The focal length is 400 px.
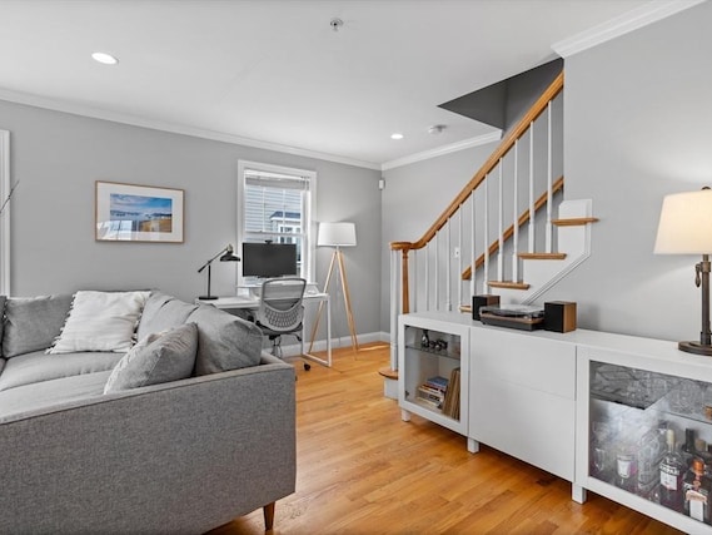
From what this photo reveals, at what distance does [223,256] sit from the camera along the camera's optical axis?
13.2 ft

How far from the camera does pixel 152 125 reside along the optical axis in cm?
375

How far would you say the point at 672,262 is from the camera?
191cm

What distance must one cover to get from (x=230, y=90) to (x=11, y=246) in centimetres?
209

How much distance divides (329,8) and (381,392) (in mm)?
2749

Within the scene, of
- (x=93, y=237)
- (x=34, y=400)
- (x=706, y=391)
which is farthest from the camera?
(x=93, y=237)

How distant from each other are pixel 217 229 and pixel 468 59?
9.36 ft

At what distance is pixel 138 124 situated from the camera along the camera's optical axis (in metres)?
3.69

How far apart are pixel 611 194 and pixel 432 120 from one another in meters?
1.93

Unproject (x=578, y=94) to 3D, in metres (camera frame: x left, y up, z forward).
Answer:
(-1.29, 1.00, 2.27)

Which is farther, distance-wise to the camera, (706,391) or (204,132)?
(204,132)

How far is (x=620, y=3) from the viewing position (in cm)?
193

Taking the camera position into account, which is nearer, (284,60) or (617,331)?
(617,331)

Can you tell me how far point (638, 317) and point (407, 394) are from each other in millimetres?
1492

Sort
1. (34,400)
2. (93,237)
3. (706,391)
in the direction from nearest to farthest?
1. (706,391)
2. (34,400)
3. (93,237)

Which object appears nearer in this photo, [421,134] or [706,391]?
[706,391]

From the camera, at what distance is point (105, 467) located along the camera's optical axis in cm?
128

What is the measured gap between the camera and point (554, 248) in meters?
2.99

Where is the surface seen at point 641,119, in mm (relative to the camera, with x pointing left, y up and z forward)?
(-1482, 766, 2019)

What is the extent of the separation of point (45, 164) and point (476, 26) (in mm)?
3410

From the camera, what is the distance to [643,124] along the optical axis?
6.60ft

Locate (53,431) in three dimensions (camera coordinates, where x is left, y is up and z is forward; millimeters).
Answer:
(899, -488, 1222)

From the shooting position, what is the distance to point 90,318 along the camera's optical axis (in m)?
2.90
